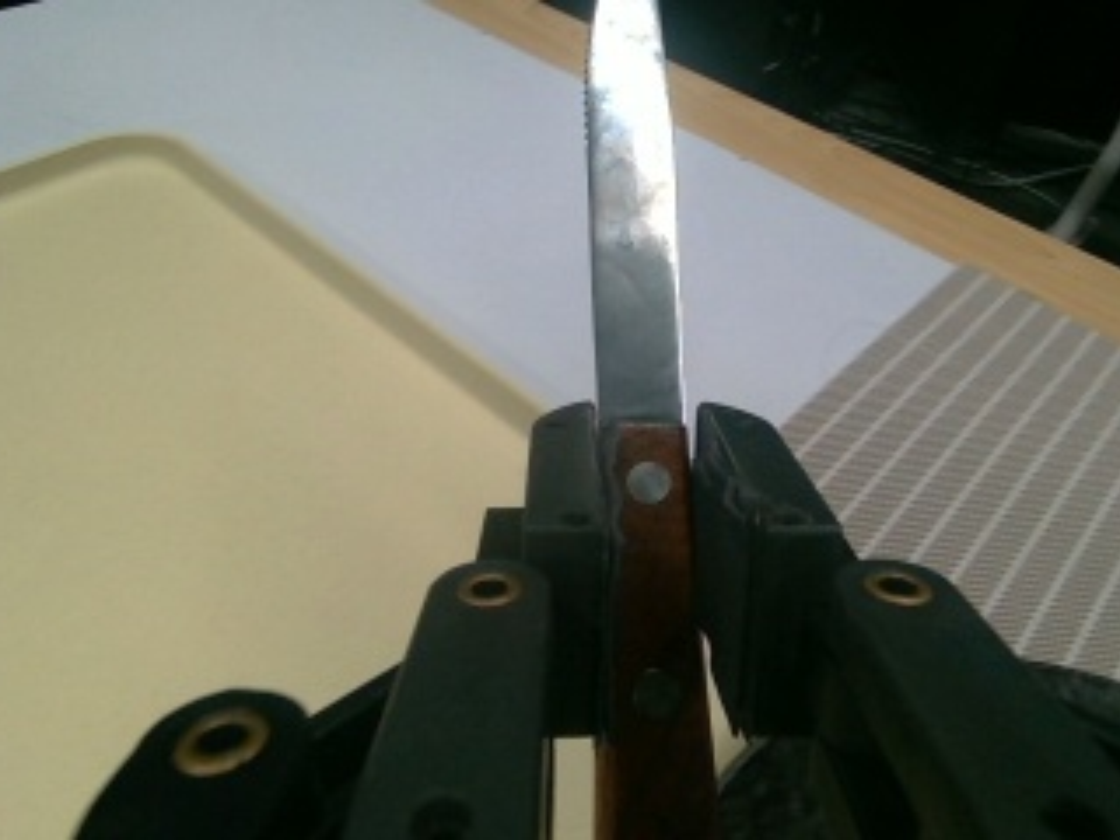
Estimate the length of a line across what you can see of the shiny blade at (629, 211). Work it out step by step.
True size ≈ 1.1 cm
Edges: (592, 213), (672, 210)
Apparent size = √((672 − 592)² + (213 − 210)²) = 80 px
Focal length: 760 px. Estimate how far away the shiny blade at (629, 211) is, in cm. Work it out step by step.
Depth = focal length × true size ÷ apparent size = 760 × 1.1 ÷ 80 = 10.5 cm
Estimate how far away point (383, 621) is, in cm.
21.7
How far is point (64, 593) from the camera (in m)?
0.215
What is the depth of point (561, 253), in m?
0.336
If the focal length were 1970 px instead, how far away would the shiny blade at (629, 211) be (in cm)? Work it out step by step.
Depth = focal length × true size ÷ apparent size = 1970 × 1.1 ÷ 80 = 27.1 cm
